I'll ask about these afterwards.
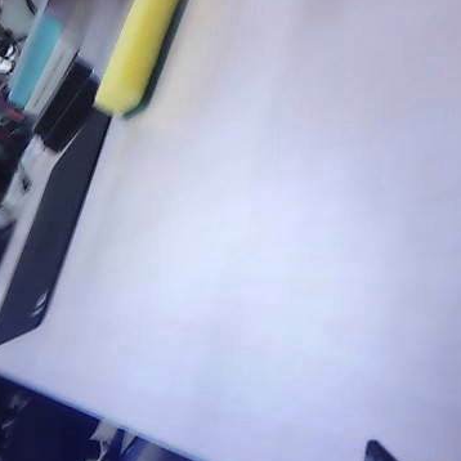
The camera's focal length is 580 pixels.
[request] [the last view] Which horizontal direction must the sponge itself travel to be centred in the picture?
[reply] Right.
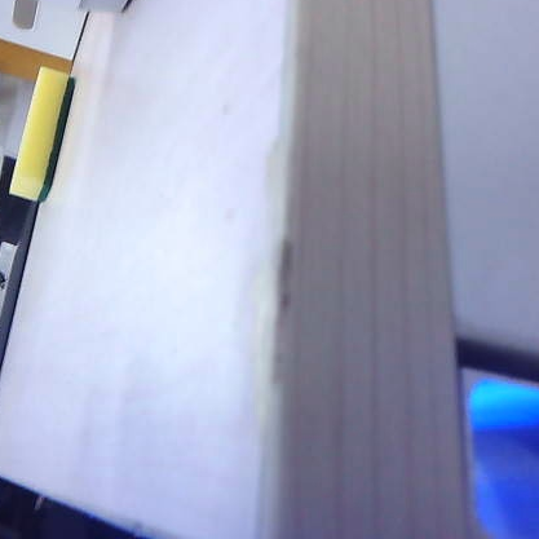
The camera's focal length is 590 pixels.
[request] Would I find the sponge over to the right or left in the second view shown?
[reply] Left.
